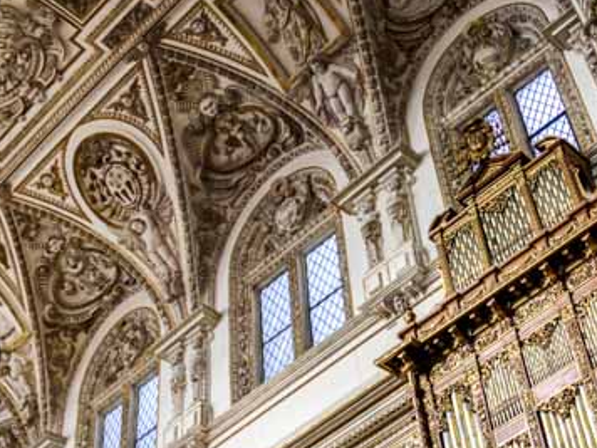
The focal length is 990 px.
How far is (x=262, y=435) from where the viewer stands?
1273 cm

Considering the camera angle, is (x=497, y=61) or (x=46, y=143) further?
(x=46, y=143)

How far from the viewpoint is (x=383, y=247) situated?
41.9ft

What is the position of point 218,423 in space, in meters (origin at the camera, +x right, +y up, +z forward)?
(-1.08, -2.74, 13.66)

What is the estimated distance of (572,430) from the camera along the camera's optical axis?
26.2ft

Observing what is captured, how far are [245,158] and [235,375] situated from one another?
148 inches

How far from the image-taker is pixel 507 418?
868 centimetres

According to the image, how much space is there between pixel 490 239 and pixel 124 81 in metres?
7.95

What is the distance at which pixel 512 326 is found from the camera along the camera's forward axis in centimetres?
925

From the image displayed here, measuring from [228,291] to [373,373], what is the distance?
4.50 meters

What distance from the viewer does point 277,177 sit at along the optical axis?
15892 mm

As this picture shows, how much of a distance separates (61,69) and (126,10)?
5.05 feet

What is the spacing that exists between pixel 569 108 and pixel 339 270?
13.3 ft

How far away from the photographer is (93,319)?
18.2 m

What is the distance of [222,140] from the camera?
1620 cm

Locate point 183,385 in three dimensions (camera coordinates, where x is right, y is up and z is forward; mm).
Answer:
(-1700, -2411, 14996)

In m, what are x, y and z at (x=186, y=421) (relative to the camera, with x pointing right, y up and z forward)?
(-1.57, -2.82, 14.25)

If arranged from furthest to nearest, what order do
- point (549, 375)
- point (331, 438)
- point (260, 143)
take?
point (260, 143) → point (331, 438) → point (549, 375)

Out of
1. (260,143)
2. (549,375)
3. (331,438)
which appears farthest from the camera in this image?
(260,143)

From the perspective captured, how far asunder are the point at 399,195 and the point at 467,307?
3556 millimetres

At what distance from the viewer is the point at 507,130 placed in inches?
483

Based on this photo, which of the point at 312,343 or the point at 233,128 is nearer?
the point at 312,343

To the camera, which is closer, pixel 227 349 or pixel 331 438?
pixel 331 438
